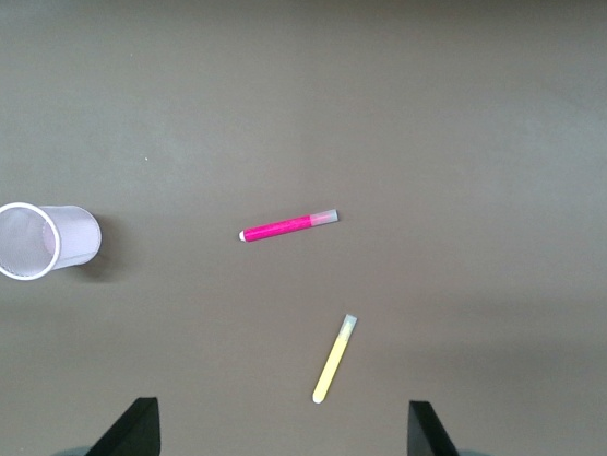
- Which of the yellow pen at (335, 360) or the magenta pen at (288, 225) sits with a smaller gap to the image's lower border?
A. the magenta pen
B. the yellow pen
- B.
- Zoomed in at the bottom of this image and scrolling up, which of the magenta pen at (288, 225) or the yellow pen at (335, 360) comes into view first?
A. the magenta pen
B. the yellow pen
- B.
